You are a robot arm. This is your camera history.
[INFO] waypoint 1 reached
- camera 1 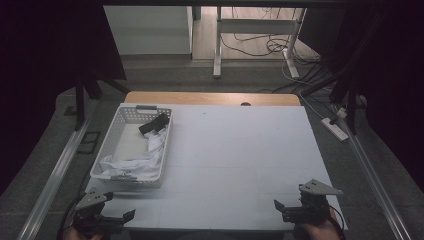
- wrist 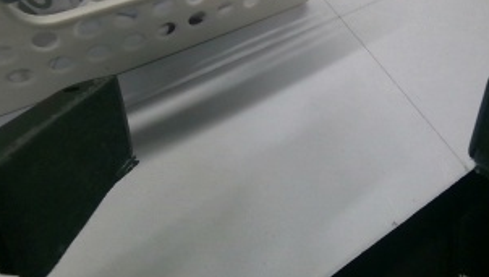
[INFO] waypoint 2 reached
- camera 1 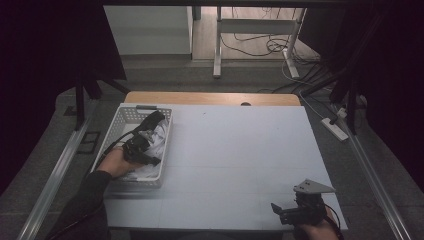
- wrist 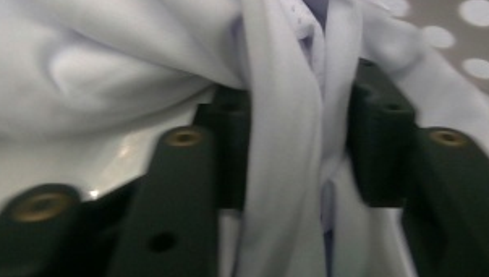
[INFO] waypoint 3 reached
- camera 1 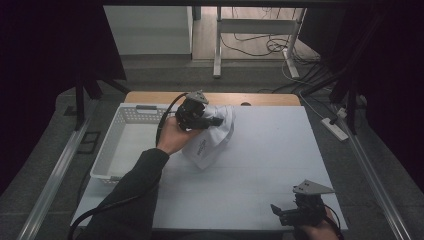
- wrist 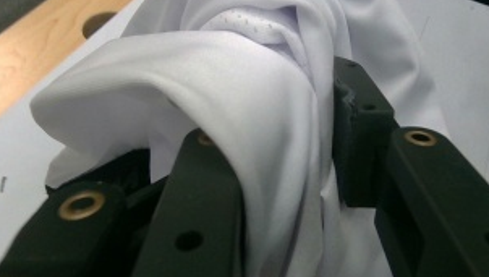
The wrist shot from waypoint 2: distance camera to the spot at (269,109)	3.3in.
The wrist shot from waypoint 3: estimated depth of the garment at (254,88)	3.3in.
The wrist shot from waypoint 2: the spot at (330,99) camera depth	3.7in.
